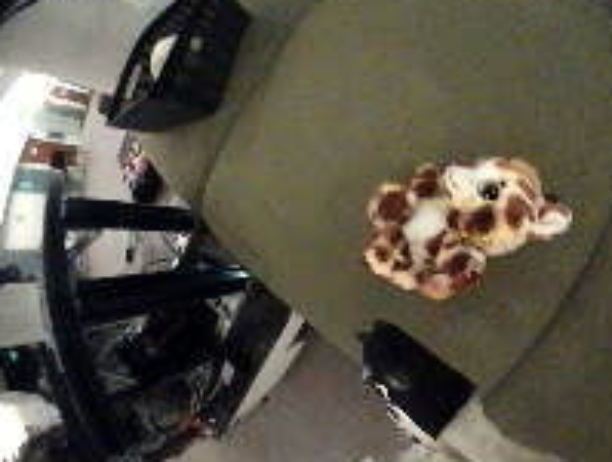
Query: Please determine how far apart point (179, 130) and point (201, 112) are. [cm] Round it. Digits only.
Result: 12
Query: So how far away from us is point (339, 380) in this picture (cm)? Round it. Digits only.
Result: 75
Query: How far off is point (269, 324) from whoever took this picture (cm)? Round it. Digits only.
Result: 49
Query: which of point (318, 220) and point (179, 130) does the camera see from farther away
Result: point (179, 130)
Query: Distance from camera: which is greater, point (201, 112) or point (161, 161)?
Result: point (161, 161)
